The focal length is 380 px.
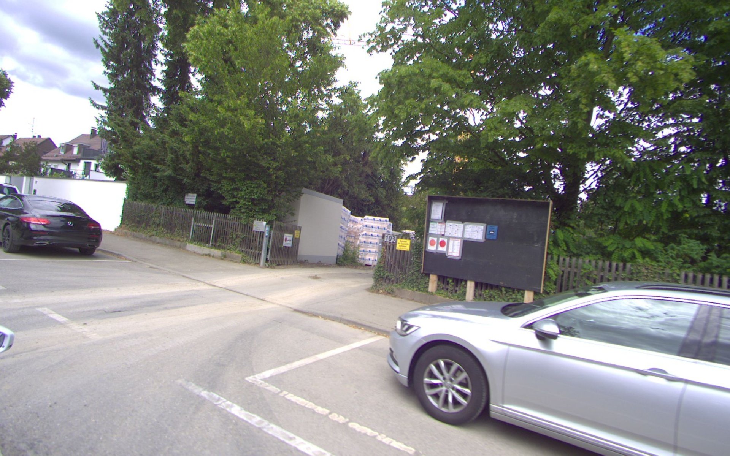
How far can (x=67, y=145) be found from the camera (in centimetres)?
5321

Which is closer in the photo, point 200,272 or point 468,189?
point 468,189

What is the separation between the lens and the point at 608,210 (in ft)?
24.9

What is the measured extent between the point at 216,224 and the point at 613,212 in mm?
11392

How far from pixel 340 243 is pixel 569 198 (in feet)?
34.9

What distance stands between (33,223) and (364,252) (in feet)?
44.7

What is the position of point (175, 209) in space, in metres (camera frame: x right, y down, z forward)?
(-7.20, -1.06, 14.16)

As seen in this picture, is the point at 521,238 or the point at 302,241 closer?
the point at 521,238

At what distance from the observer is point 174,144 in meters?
13.0

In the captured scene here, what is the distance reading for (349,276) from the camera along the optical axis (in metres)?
11.8

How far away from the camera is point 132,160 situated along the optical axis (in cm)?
1563

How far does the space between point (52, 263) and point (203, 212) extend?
17.8ft

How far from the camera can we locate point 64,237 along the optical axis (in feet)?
29.7

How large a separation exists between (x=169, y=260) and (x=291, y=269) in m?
3.50

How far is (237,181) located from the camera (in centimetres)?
1196

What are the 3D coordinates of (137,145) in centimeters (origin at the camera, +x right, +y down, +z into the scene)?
(-879, -343, 1437)

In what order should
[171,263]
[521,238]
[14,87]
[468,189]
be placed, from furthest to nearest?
[14,87]
[171,263]
[468,189]
[521,238]

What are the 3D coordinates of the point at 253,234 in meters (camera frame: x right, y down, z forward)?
(-3.69, -0.11, 12.29)

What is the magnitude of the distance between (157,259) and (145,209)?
5595 millimetres

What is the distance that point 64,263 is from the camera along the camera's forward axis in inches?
343

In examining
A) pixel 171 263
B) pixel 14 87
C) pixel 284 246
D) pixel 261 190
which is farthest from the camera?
pixel 14 87

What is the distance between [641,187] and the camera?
711cm

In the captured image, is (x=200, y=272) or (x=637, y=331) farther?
(x=200, y=272)
